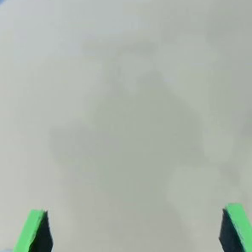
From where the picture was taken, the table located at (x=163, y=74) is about 34.2 cm away.
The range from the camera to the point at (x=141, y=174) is 32.9 cm.
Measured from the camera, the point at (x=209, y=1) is 34.6 cm away.
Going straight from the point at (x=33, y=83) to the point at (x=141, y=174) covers 17.3 cm.
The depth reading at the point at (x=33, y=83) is 37.0 cm.
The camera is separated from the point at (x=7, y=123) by 36.9 cm.
